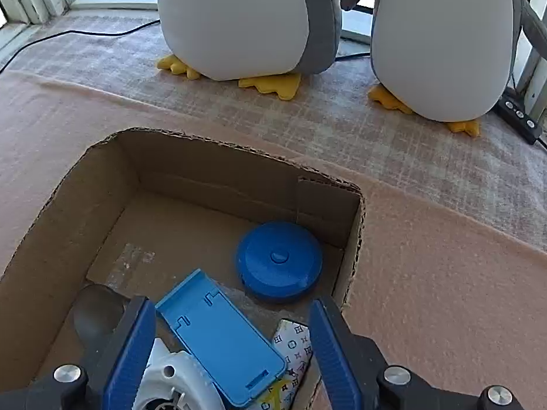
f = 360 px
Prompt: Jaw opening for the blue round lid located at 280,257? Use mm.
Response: About 48 mm

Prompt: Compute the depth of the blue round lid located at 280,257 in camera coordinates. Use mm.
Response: About 203 mm

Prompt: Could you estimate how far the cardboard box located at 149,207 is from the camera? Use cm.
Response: About 25.3 cm

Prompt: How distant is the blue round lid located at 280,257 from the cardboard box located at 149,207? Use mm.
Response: About 103 mm

